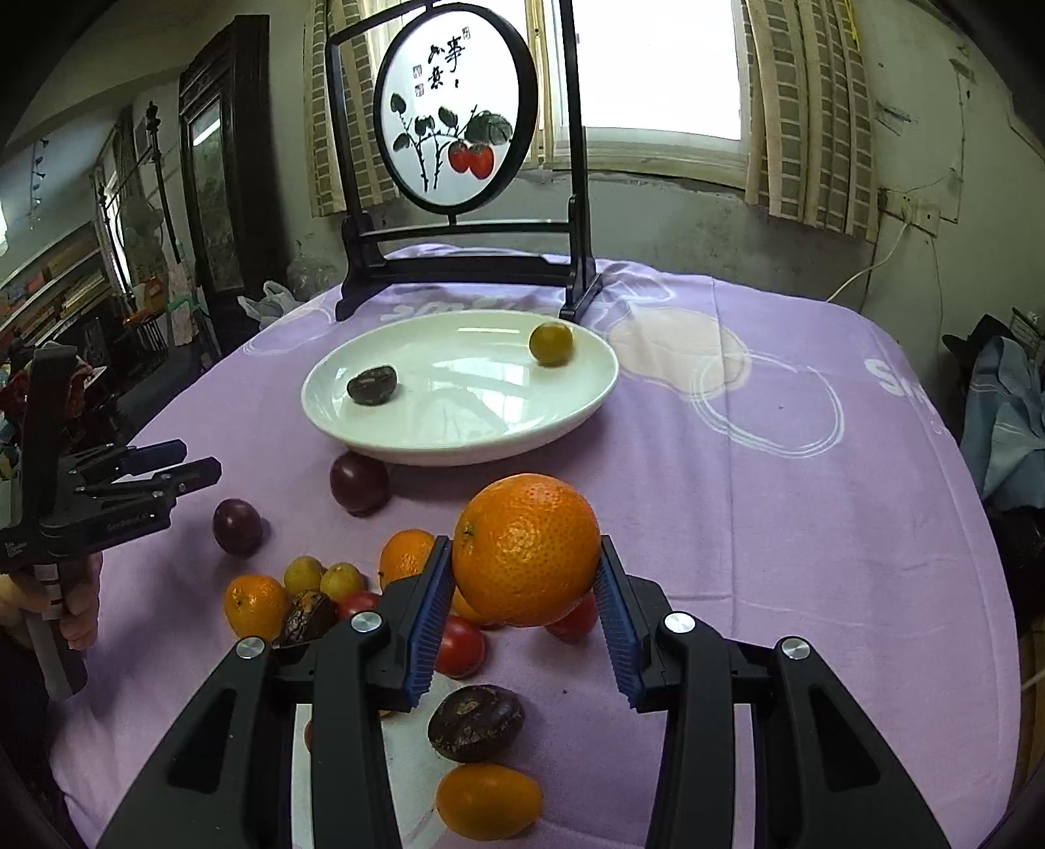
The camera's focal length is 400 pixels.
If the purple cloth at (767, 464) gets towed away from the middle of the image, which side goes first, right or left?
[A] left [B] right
[B]
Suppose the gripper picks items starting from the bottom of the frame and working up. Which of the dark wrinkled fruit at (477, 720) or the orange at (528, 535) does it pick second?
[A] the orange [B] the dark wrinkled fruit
[A]
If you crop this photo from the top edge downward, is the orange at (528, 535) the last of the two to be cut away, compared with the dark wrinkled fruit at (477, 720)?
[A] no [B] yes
[A]
